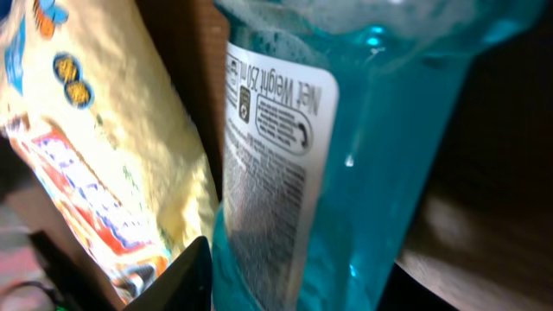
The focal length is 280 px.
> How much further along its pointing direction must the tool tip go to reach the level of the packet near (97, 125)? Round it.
3 cm.
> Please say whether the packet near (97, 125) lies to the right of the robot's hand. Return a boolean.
False
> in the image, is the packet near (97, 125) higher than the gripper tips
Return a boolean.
True.
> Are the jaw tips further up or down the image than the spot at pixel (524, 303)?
Up.
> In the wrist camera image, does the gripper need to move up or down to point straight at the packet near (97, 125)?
Up.
